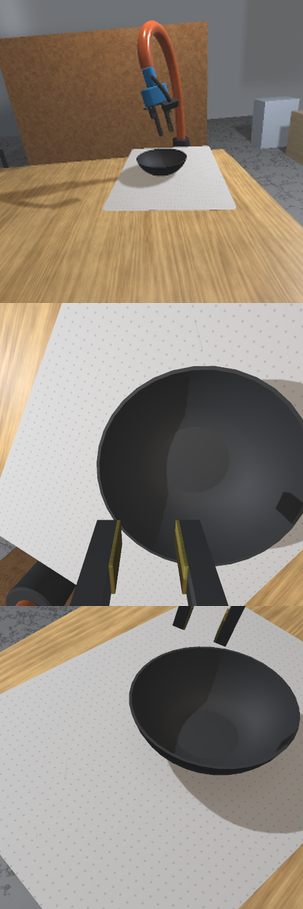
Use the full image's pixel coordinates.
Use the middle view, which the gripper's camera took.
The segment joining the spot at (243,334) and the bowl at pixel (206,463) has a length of 14cm.
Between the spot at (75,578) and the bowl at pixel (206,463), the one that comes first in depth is the bowl at pixel (206,463).
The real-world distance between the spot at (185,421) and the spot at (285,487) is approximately 12cm.
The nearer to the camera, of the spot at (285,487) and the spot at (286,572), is the spot at (285,487).
